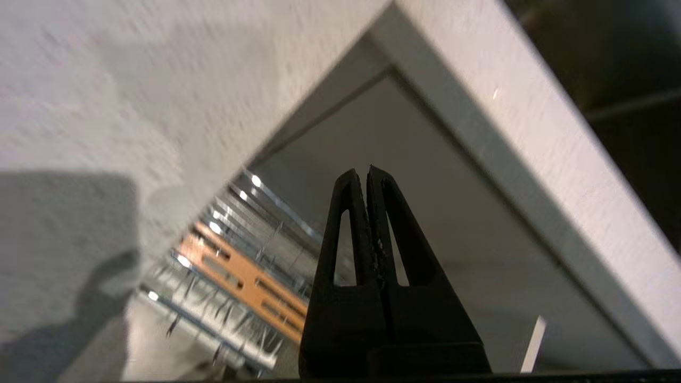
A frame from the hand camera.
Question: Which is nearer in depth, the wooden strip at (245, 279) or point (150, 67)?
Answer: Point (150, 67).

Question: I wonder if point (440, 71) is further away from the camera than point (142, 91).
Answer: Yep.

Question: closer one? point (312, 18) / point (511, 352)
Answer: Point (312, 18).

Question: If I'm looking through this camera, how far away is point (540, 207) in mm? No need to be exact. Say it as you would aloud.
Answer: Three hundred thirty millimetres.

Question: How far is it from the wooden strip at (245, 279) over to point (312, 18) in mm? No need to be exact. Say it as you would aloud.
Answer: Three hundred thirty-eight millimetres.

